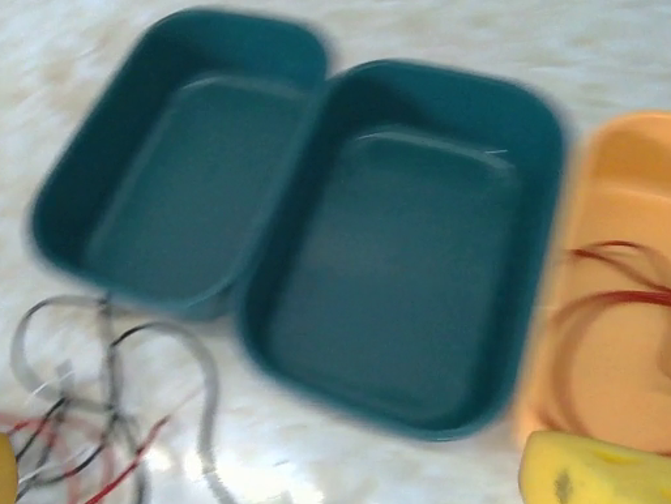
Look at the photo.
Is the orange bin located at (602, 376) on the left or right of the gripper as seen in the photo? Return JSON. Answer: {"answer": "right"}
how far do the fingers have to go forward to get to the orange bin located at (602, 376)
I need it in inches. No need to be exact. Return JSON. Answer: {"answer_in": 7}
